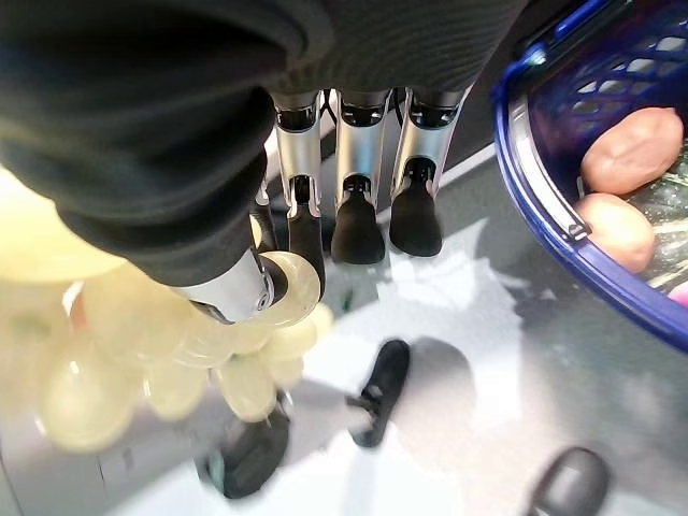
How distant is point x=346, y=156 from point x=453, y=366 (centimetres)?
55.6 cm
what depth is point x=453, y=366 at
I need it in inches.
24.0 in
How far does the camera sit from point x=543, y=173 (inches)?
10.0 in
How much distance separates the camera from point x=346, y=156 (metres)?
0.142 m
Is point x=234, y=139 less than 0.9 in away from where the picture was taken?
Nope
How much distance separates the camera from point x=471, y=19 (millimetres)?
70 mm
